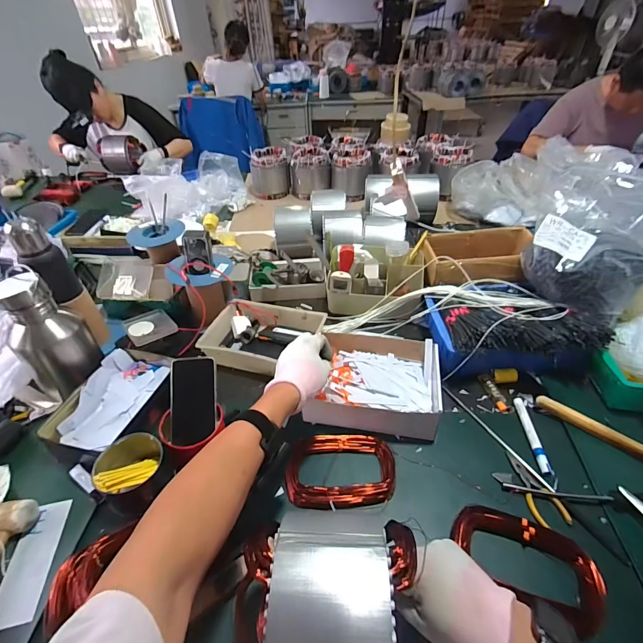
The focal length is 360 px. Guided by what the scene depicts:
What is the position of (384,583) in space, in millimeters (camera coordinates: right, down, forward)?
(54, 225, 305)

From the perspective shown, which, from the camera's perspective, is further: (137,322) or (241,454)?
(137,322)

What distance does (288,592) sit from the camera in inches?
12.29

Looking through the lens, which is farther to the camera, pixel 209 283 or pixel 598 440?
pixel 209 283

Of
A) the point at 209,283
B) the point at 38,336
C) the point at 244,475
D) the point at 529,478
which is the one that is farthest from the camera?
the point at 209,283

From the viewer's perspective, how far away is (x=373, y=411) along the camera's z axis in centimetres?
65.9

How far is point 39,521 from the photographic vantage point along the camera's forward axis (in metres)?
0.550

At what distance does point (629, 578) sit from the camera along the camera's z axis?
0.469m

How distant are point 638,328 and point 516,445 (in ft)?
1.072

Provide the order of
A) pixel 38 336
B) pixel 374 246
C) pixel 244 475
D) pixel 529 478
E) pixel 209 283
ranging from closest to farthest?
1. pixel 244 475
2. pixel 529 478
3. pixel 38 336
4. pixel 209 283
5. pixel 374 246

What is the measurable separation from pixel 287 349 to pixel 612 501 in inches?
21.41

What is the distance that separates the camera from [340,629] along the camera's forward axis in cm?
29.4

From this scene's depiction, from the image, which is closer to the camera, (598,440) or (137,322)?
(598,440)

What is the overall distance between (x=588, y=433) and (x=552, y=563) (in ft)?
0.813

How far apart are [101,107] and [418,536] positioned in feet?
6.780

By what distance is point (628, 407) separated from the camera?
67.8cm

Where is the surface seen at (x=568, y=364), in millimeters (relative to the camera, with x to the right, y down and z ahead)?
(514, 90, 738)

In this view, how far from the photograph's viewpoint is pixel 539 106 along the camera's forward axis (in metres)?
2.218

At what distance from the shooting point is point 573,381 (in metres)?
0.725

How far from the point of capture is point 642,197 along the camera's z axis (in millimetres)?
628

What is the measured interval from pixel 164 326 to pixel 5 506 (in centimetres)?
43.5

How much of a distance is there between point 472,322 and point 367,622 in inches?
21.64

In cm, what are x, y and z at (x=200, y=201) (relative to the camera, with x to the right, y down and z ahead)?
(-48.3, -47.7, 141.6)
